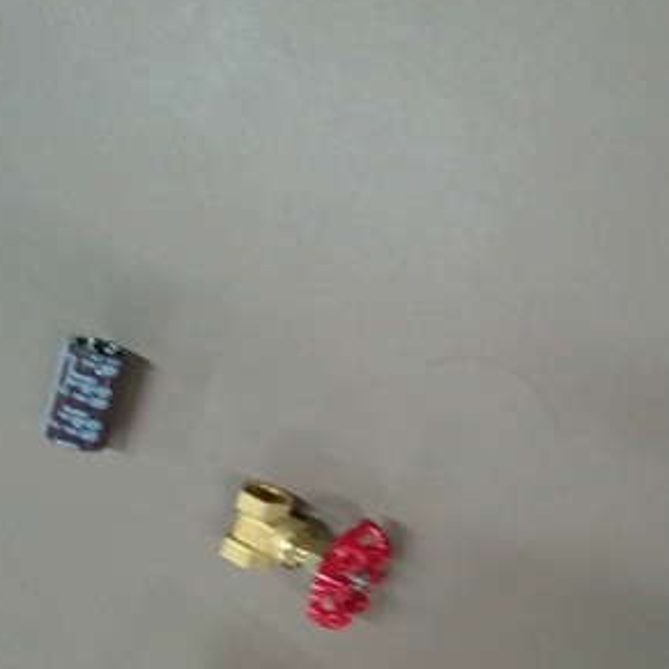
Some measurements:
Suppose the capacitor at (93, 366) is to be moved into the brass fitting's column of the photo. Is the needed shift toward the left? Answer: no
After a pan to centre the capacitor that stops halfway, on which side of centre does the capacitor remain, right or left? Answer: left
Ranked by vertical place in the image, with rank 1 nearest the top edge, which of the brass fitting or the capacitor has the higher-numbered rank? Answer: the brass fitting
